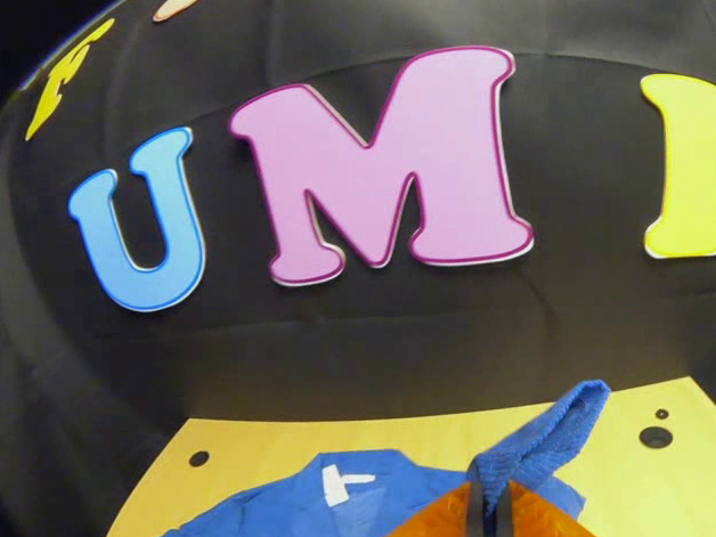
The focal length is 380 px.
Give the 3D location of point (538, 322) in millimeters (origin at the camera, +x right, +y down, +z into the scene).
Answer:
(247, 81, 454)

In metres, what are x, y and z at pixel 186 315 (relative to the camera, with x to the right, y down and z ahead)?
(-0.316, 0.077, 0.604)

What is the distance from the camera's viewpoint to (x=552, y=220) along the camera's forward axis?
385 millimetres

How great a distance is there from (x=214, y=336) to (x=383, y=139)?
1.504 ft

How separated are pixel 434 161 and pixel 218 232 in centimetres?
32.5

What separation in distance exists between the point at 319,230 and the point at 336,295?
0.351ft

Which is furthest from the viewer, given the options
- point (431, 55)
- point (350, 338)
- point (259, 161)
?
point (350, 338)

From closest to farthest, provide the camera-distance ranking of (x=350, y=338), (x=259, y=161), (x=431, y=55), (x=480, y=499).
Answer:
(x=480, y=499) → (x=431, y=55) → (x=259, y=161) → (x=350, y=338)

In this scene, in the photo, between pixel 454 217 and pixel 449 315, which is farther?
pixel 449 315

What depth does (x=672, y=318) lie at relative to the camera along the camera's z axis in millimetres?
398

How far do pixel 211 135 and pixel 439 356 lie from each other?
0.502 m

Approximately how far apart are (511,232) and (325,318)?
0.965ft

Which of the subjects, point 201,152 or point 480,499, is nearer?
point 480,499

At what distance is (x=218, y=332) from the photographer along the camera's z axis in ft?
1.988

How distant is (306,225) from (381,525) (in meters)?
0.453

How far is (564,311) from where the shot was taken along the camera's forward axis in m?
0.436

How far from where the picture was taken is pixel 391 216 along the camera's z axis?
0.433 metres

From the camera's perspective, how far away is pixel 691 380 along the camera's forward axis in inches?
16.69

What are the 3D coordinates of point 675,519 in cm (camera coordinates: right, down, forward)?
(34.3, 33.0, 20.1)

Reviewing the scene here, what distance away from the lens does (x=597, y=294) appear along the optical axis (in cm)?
41.2

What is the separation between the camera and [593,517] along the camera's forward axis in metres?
0.270

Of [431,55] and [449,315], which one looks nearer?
[431,55]

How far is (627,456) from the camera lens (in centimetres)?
33.9
